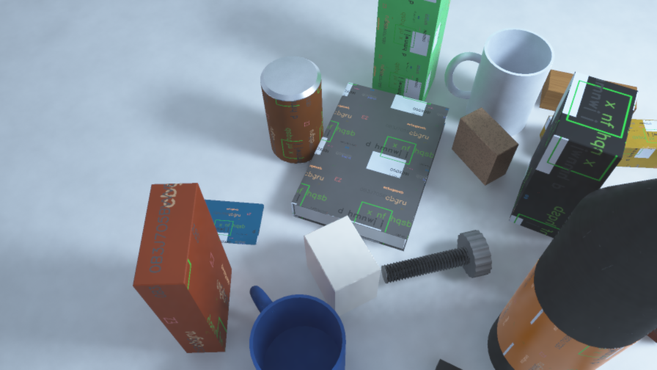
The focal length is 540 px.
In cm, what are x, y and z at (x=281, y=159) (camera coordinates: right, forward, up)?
(-5.7, 66.6, 3.1)

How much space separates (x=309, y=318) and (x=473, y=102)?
0.337 metres

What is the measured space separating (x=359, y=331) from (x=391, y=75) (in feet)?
1.023

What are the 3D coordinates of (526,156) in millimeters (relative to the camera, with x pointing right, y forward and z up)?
(244, 669, 35)

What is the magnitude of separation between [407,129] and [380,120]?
1.37 inches

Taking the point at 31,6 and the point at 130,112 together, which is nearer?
the point at 130,112

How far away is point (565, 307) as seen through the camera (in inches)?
14.70

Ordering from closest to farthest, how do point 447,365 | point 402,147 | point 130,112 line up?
point 447,365, point 402,147, point 130,112

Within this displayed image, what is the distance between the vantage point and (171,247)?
417 millimetres

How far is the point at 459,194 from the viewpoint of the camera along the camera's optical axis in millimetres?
641

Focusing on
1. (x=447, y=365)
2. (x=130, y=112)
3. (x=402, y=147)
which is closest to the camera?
(x=447, y=365)

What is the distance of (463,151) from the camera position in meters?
0.654

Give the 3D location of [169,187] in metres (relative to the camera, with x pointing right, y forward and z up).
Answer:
(-0.131, 0.447, -0.002)

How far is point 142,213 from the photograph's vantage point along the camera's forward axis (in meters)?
0.634

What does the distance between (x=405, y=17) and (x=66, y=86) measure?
18.63 inches

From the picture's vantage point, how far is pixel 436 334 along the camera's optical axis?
0.550m

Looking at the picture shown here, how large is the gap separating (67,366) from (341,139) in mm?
378

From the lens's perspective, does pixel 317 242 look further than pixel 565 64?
No

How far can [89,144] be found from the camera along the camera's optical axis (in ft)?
2.269

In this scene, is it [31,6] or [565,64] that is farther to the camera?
[31,6]

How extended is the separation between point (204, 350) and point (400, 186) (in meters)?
0.271

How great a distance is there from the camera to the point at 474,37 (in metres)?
0.788

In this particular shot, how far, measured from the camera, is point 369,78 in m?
0.746
